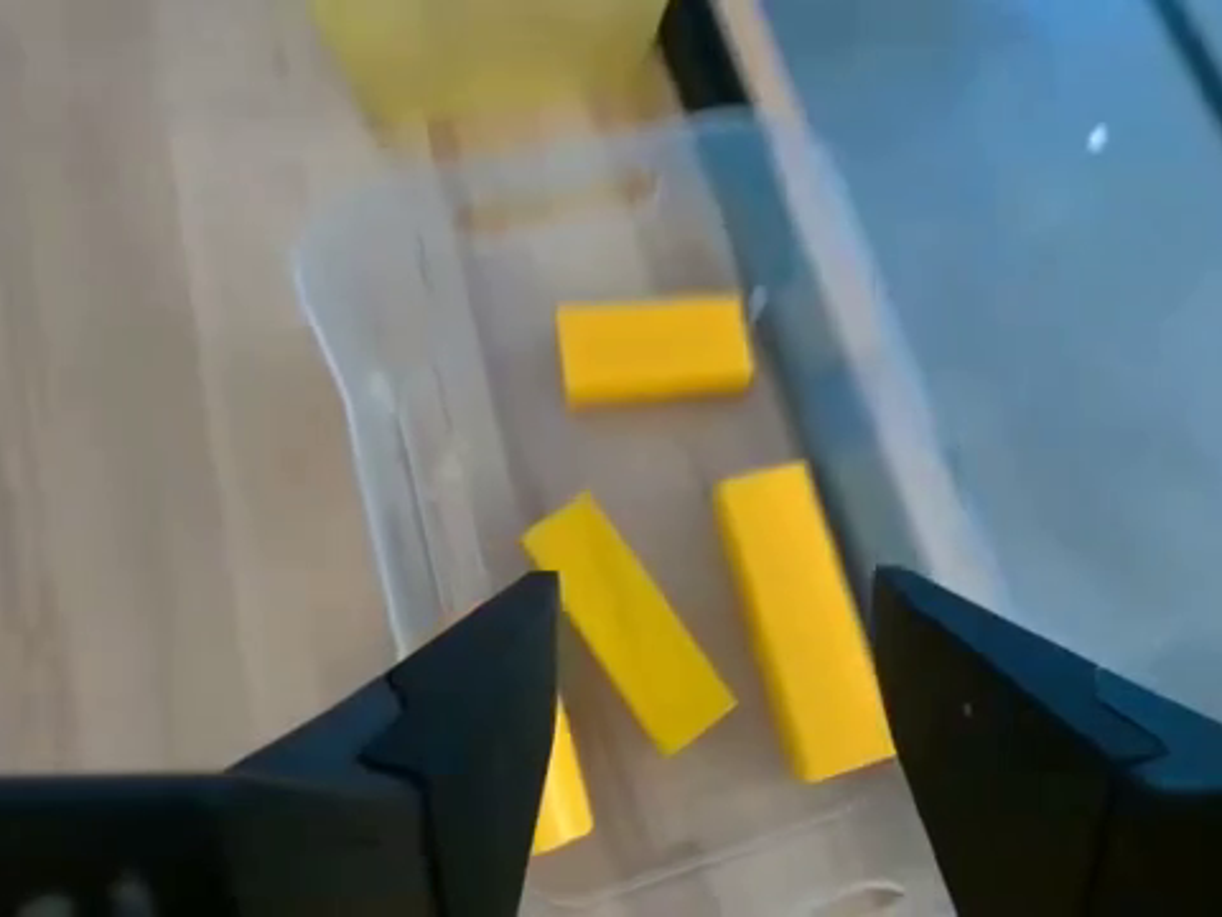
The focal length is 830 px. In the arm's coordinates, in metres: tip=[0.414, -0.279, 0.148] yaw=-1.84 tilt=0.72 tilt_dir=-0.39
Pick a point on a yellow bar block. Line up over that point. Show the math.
Yellow bar block: pixel (810, 640)
Spot straight below the gripper: (630, 688)
Gap right in the picture ≈ 0.053 m
Gap up in the picture ≈ 0.015 m
Picture right, in the arm's axes = (cos(yaw), sin(yaw)) = (cos(-1.84), sin(-1.84)) = (-0.266, -0.964)
Picture up, in the arm's axes = (-sin(yaw), cos(yaw)) = (0.964, -0.266)
Move = gap right × picture right + gap up × picture up = 0.053 × (-0.266, -0.964) + 0.015 × (0.964, -0.266) = (0.000, -0.055) m
New position = tip + move = (0.414, -0.279) + (0.000, -0.055) = (0.414, -0.334) m
Distance to move = √(0.000² + (-0.055)²) = 0.055 m
Already lined up (within 0.02 m)? 0.055 ≥ 0.02, so no
